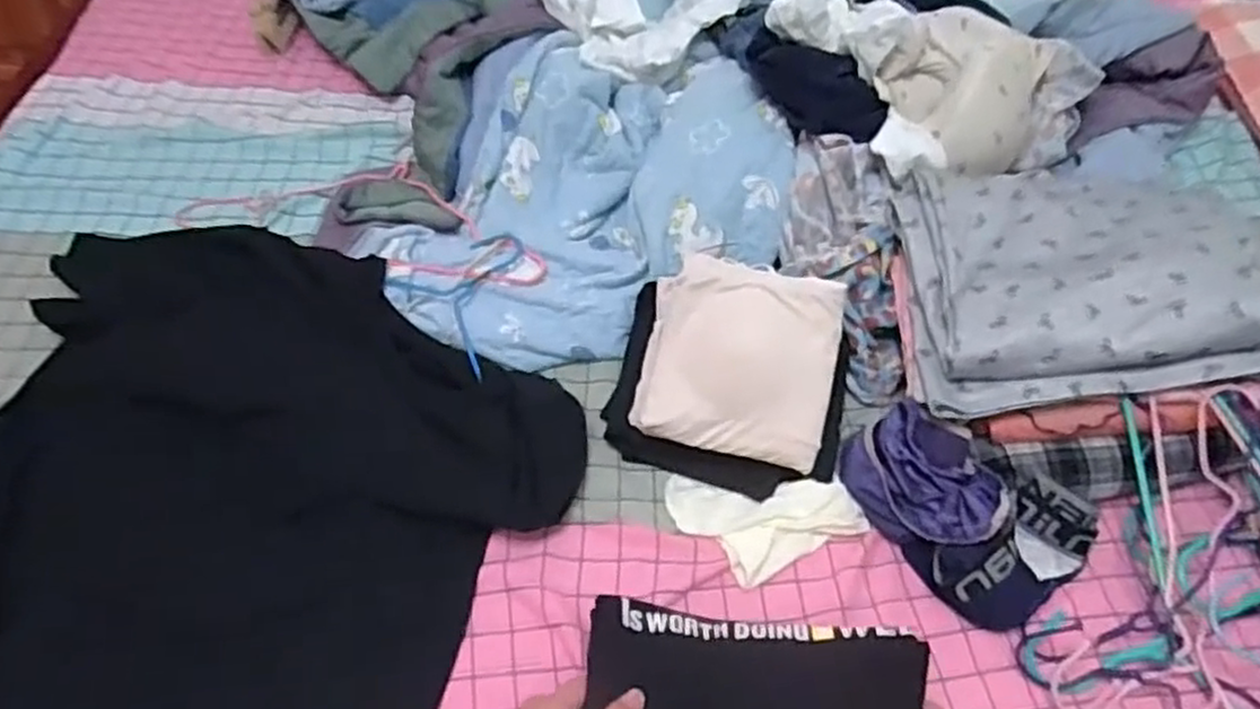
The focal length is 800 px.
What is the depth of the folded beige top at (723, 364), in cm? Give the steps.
Opposite edges: (760, 269), (720, 453)
True size ≈ 16.4 cm
Apparent size = sqrt((760 - 720)^2 + (453 - 269)^2) = 188 px
Distance = focal length * true size / apparent size = 800 * 16.4 / 188 = 69.8 cm
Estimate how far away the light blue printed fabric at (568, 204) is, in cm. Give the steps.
Opposite edges: (350, 251), (778, 251)
True size ≈ 44.3 cm
Apparent size = 778 - 350 = 428 px
Distance = focal length * true size / apparent size = 800 * 44.3 / 428 = 82.8 cm
